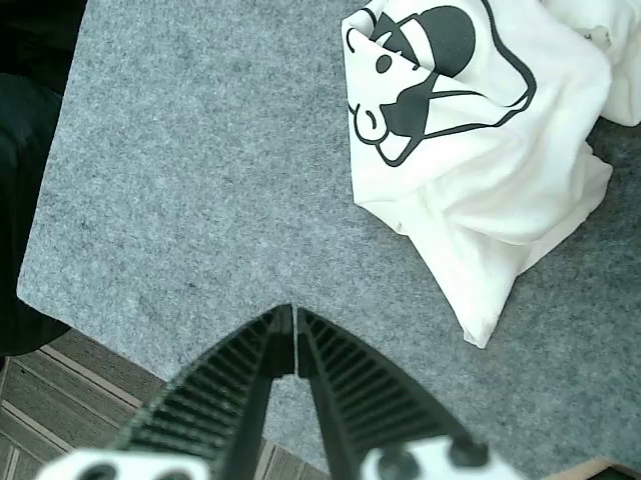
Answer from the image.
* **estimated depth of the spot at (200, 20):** 31.8 cm
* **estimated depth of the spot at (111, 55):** 34.6 cm
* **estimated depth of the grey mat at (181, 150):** 32.9 cm
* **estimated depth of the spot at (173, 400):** 9.5 cm
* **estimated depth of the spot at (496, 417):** 26.6 cm
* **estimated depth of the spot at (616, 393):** 24.3 cm
